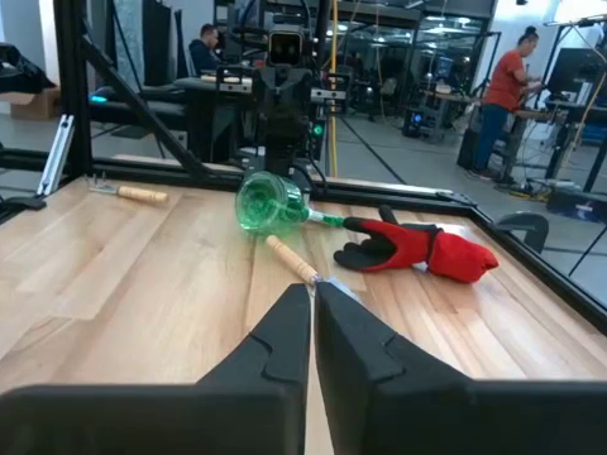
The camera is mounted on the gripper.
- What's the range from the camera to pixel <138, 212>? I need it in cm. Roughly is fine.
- About 60 cm.
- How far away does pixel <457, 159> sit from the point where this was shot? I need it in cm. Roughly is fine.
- 569 cm from the camera.
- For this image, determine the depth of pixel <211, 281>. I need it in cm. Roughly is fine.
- 45 cm, roughly.
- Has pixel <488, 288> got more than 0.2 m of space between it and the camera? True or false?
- true
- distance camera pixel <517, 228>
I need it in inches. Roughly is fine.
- 28 in from the camera.
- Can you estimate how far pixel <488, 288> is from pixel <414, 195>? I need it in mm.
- Around 341 mm.
